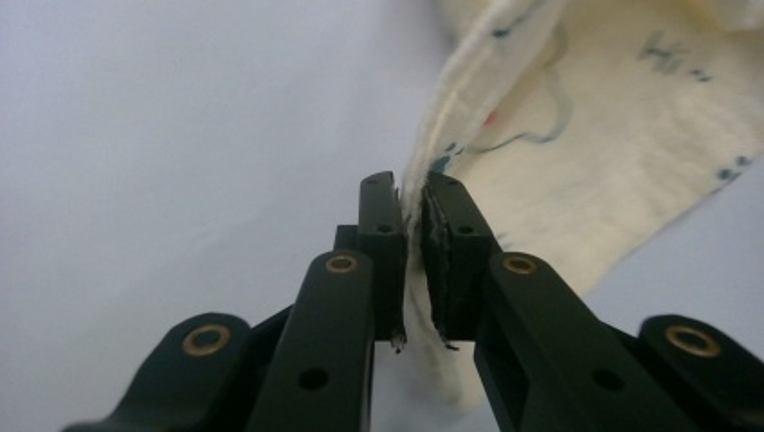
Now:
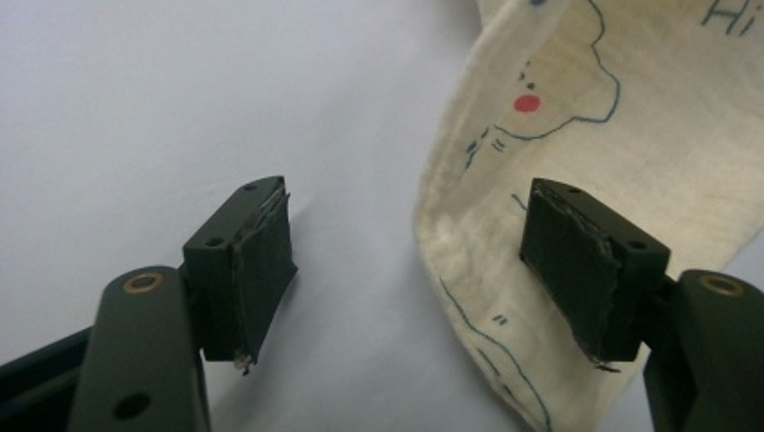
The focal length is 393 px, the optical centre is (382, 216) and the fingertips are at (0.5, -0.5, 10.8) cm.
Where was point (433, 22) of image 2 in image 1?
[415, 50]
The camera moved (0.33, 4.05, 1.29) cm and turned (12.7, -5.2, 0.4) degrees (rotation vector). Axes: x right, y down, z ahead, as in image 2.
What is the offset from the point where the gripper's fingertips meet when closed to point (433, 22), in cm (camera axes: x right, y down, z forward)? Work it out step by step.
Same point in image 1: (415, 50)
Lens distortion: small
Without the rotation = (415, 50) rotated by (-12.7, 5.2, -0.4) degrees = (447, 144)
Parallax in y = 144 − 22 = 122 px
Pixels from centre = 144 − 216 = -72 px
Depth = (focal length × move down − pixels from centre × move ahead) ÷ parallax = (393 × 4.05 − (-72) × 1.29) ÷ 122 = (1591.65 − (-92.88)) ÷ 122 = 1684.53 ÷ 122 = 13.8 cm
Right of the camera = (x − centre x) × depth ÷ focal length = (433 − 382) × 13.8 ÷ 393 = 1.8 cm
Down from the camera = (y − centre y) × depth ÷ focal length = (22 − 216) × 13.8 ÷ 393 = -6.8 cm
From the fingertips = (right, down, depth) − fingertips = (1.8, -6.8, 13.8) − (0.5, -0.5, 10.8) = (1.3, -6.3, 3.0) cm
If I closed now, would that point be between the fingertips? no
